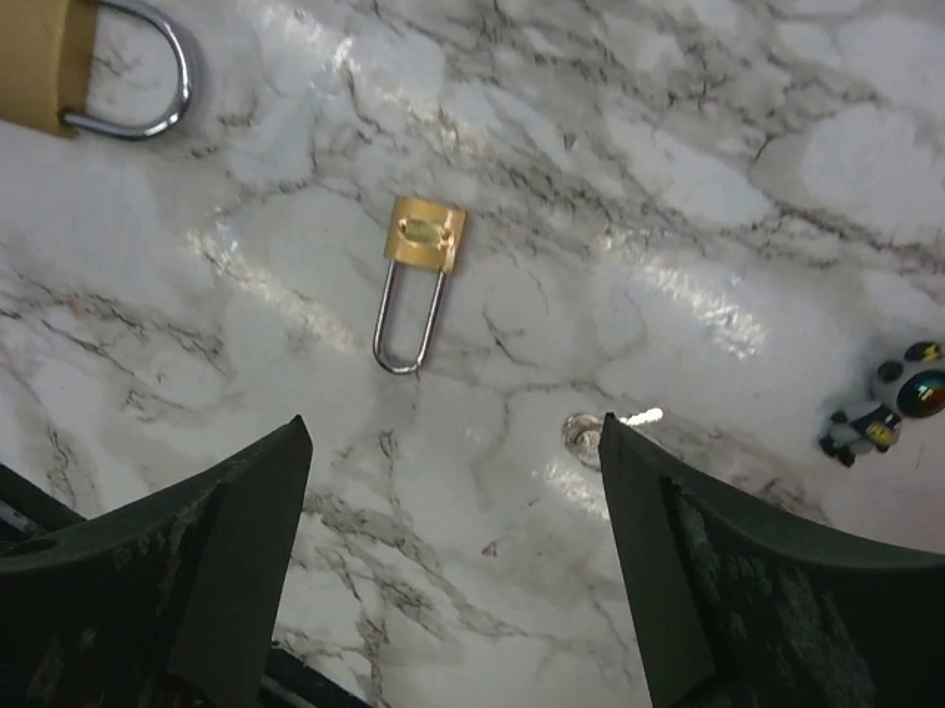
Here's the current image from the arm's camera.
### Suppose the large brass padlock at (47, 36) got nudged directly toward the smaller brass padlock at (424, 235). Would it move to the left or right in the image?
(A) left
(B) right
(B)

### A hand reaching in from which edge of the photo is more likely to knock the large brass padlock at (47, 36), left or right?
(A) right
(B) left
(B)

### Scanning upward from the bottom edge of the image, which of the large brass padlock at (47, 36) or the smaller brass padlock at (424, 235) do you hit first?
(A) the smaller brass padlock
(B) the large brass padlock
(A)

